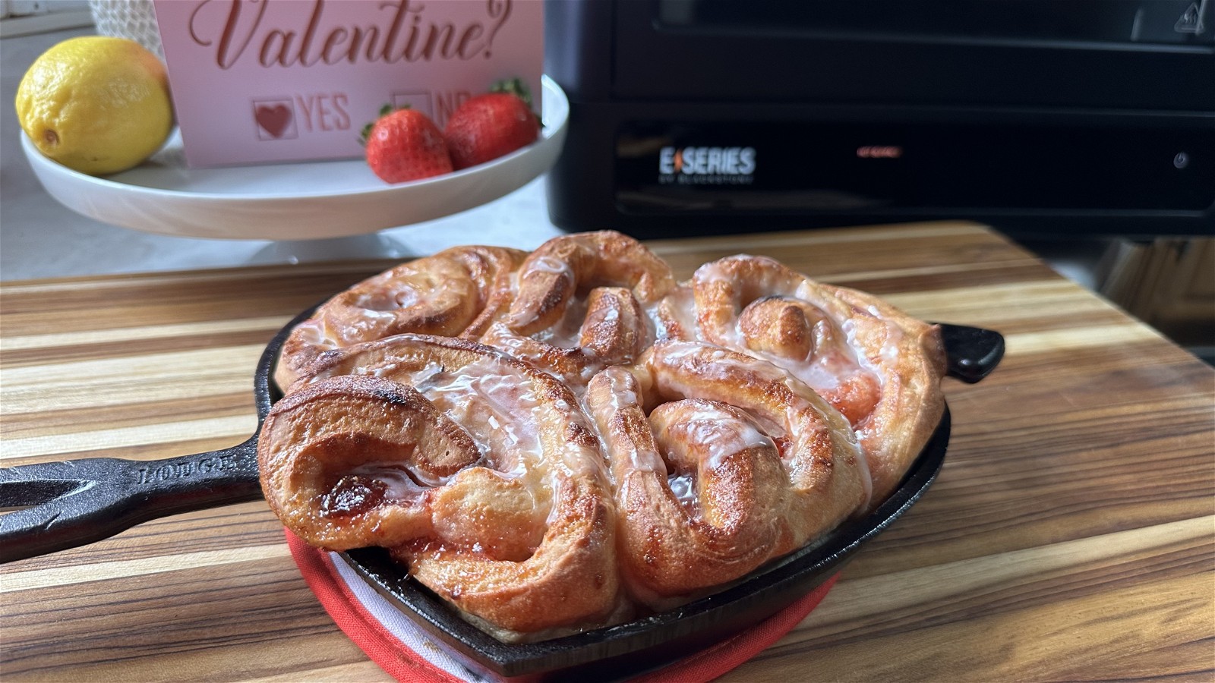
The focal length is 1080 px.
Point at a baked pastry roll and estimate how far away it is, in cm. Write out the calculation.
Pixel: (449, 478)
Opposite edges: (289, 393), (615, 565)
Span in pixels = √((615 - 289)² + (565 - 393)²) = 369 px
Real span ≈ 10.9 cm
Depth = focal length · real span / span in pixels = 1080 · 10.9 / 369 = 31.9 cm
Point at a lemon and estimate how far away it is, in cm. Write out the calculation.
Pixel: (96, 103)
Opposite edges: (17, 100), (171, 108)
Span in pixels = √((171 - 17)² + (108 - 100)²) = 154 px
Real span ≈ 7.2 cm
Depth = focal length · real span / span in pixels = 1080 · 7.2 / 154 = 50.5 cm
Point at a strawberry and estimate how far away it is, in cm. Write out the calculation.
Pixel: (491, 125)
Opposite edges: (449, 149), (528, 103)
Span in pixels = √((528 - 449)² + (149 - 103)²) = 91 px
Real span ≈ 4.5 cm
Depth = focal length · real span / span in pixels = 1080 · 4.5 / 91 = 53.4 cm
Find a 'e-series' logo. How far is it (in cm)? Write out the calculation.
Pixel: (706, 165)
Opposite edges: (659, 165), (755, 165)
Span in pixels = 755 - 659 = 96 px
Real span ≈ 5.2 cm
Depth = focal length · real span / span in pixels = 1080 · 5.2 / 96 = 58.5 cm
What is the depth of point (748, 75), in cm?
55.6
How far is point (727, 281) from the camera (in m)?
0.399
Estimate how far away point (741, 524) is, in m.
0.308
